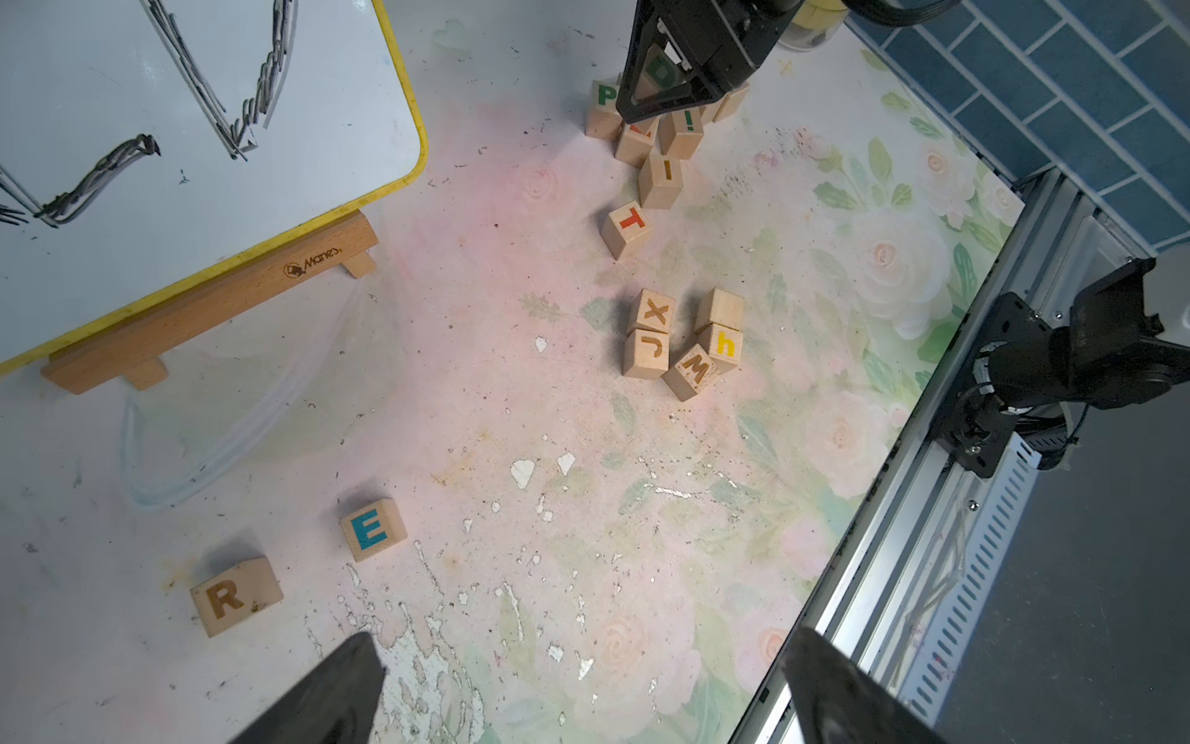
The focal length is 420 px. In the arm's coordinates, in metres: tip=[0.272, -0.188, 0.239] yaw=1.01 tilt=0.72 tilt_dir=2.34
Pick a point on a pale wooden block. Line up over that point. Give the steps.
Pale wooden block: at (625, 230)
Spot straight below the gripper: (520, 540)
Offset right in the picture ≈ 0.079 m
Offset up in the picture ≈ 0.230 m
Picture right, in the arm's axes = (cos(yaw), sin(yaw)) = (cos(1.01), sin(1.01)) = (0.532, 0.847)
Picture up, in the arm's axes = (-sin(yaw), cos(yaw)) = (-0.847, 0.532)
Move = offset right · picture right + offset up · picture up = 0.079 · (0.532, 0.847) + 0.230 · (-0.847, 0.532) = (-0.153, 0.189) m
New position = tip + move = (0.272, -0.188) + (-0.153, 0.189) = (0.119, 0.001) m
Length of the move = √((-0.153)² + 0.189²) = 0.243 m
Lined up before the move (within 0.02 m)? 0.243 ≥ 0.02, so no
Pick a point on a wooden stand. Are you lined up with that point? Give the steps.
Wooden stand: at (121, 349)
Spot straight below the gripper: (520, 540)
Offset right in the picture ≈ -0.235 m
Offset up in the picture ≈ 0.110 m
Picture right, in the arm's axes = (cos(yaw), sin(yaw)) = (cos(1.01), sin(1.01)) = (0.532, 0.847)
Picture up, in the arm's axes = (-sin(yaw), cos(yaw)) = (-0.847, 0.532)
Move = offset right · picture right + offset up · picture up = -0.235 · (0.532, 0.847) + 0.110 · (-0.847, 0.532) = (-0.218, -0.141) m
New position = tip + move = (0.272, -0.188) + (-0.218, -0.141) = (0.054, -0.329) m
Length of the move = √((-0.218)² + (-0.141)²) = 0.260 m
Lined up (within 0.02 m)? 0.260 ≥ 0.02, so no
